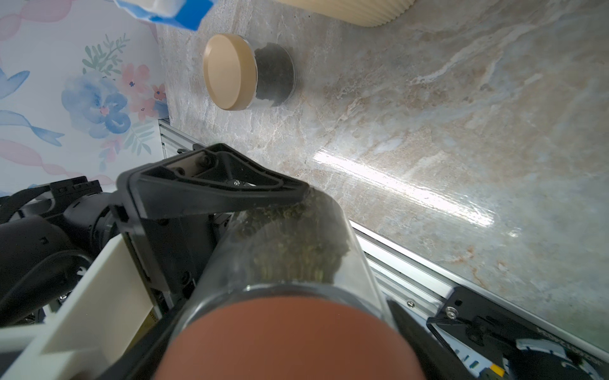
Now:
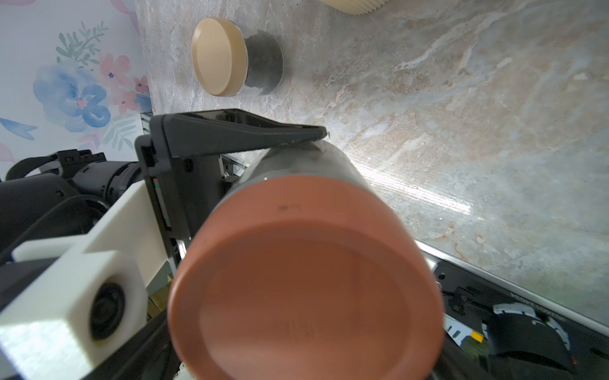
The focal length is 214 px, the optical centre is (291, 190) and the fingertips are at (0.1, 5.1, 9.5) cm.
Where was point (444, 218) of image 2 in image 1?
[461, 241]
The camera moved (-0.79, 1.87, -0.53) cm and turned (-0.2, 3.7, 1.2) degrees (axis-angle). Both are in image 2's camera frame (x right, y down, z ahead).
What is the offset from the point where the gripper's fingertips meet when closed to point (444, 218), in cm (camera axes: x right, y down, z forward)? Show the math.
Same point in image 1: (461, 241)
Lens distortion: small, but non-square pixels can throw off triangulation
Estimated depth ~ 27.7 cm
Right of the camera ~ 19.9 cm
Down from the camera ~ 3.4 cm
Offset = (right, down, depth) - fingertips = (19.9, 3.4, 27.7) - (0.1, 5.1, 9.5) = (19.8, -1.7, 18.2) cm
Between the fingers? no
